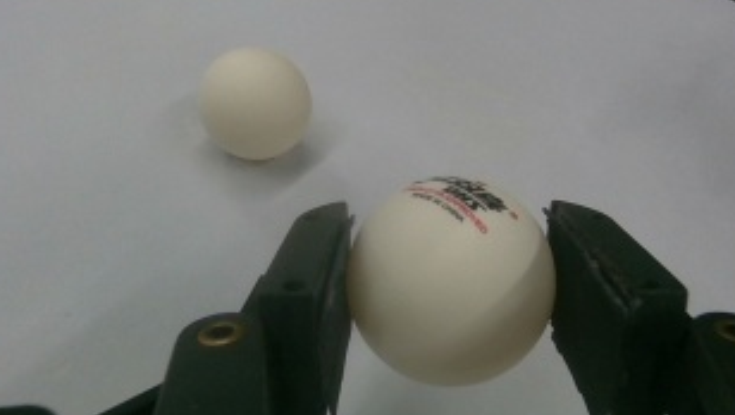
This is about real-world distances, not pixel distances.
The segment joining pixel <82, 308> and pixel <15, 8> has a length of 15.2 cm.
Pixel <82, 308> has a depth from the camera of 15.8 cm.
Of pixel <15, 8> and pixel <294, 325>, the camera is closer to pixel <294, 325>.
The range from the camera to pixel <695, 189> is 23.0 cm.
Checking pixel <564, 94> against pixel <320, 397>, the farther from the camera turns out to be pixel <564, 94>.
Going straight from pixel <320, 397> to pixel <564, 94> covers 23.0 cm.
The camera depth at pixel <299, 289> is 7.2 cm.
In the real scene, pixel <695, 189> and pixel <299, 289> are separated by 22.7 cm, point to point.
